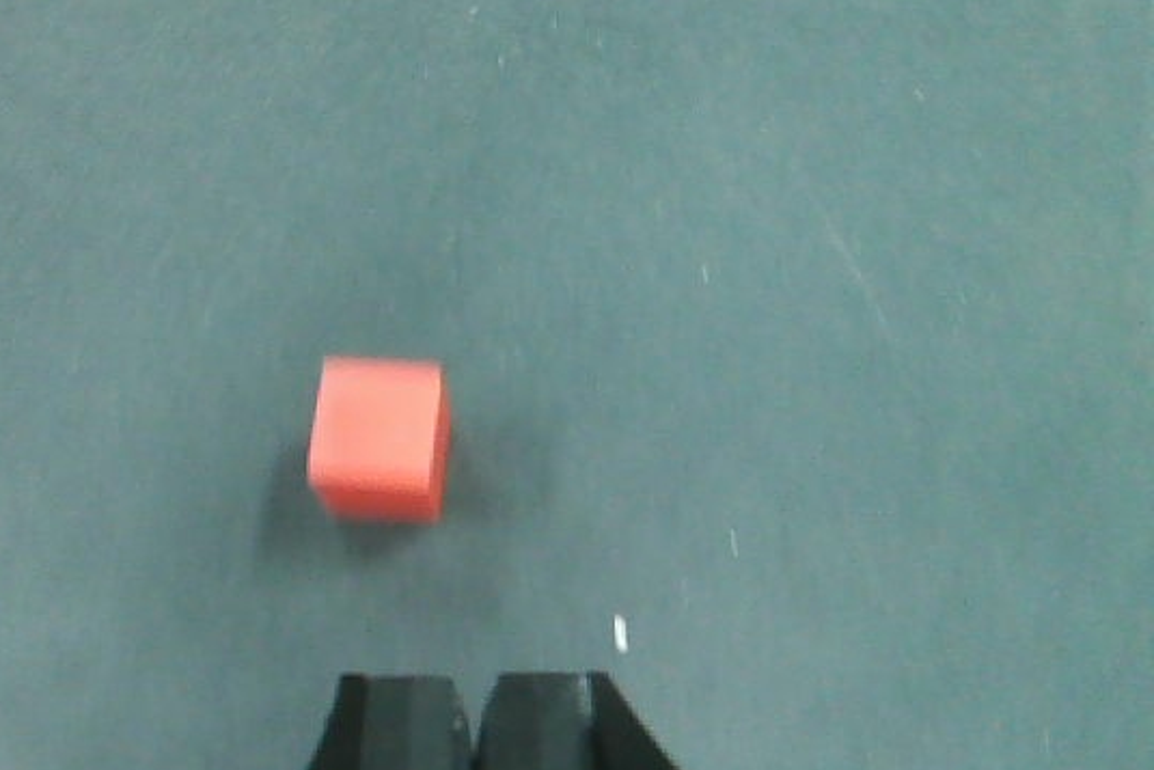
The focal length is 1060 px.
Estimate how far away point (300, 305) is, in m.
0.359
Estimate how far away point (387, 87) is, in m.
0.391
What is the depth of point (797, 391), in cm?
34.0
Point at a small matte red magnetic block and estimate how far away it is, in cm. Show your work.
Position in the image: (380, 434)
Edge pixels: (372, 518), (386, 359)
Apparent size = sqrt((386 - 372)^2 + (518 - 359)^2) = 160 px
Real size: about 4.8 cm
Distance from the camera = focal length * real size / apparent size = 1060 * 4.8 / 160 = 31.8 cm
